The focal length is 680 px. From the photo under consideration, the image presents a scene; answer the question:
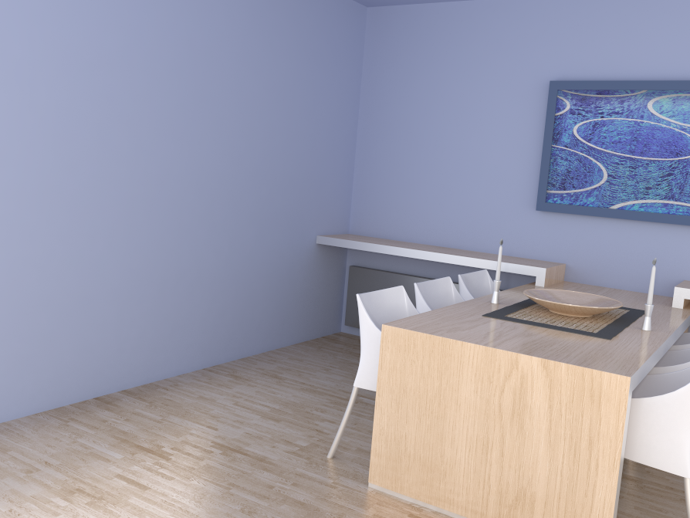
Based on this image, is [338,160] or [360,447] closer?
[360,447]

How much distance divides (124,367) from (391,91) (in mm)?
2954

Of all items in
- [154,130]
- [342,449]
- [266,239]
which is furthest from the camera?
[266,239]

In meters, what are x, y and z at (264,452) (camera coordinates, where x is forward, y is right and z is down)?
(3.26, -0.38, 0.91)

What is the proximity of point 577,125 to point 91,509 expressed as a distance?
3706mm

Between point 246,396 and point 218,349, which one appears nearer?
point 246,396

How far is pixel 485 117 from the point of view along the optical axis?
5025 millimetres

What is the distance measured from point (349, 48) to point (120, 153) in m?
2.35

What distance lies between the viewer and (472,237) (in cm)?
514

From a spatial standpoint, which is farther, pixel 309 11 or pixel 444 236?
pixel 444 236

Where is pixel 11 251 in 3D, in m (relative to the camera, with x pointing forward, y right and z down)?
(3.30, -1.58, -0.04)

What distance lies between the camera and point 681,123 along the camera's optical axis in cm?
425

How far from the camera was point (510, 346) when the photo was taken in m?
2.68

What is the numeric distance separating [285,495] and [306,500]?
10 centimetres

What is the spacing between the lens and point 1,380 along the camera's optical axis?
11.0 ft

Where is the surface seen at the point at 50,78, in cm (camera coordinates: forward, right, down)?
(333, -143, -88)

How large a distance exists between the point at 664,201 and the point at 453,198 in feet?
4.93

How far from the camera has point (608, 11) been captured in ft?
14.8

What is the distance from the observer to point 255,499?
2.79 meters

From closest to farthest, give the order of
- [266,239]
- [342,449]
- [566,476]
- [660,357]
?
[566,476] < [660,357] < [342,449] < [266,239]

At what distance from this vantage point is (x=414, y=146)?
5.36m

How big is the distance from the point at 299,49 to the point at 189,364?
232 centimetres

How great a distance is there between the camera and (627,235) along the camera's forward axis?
4528 mm
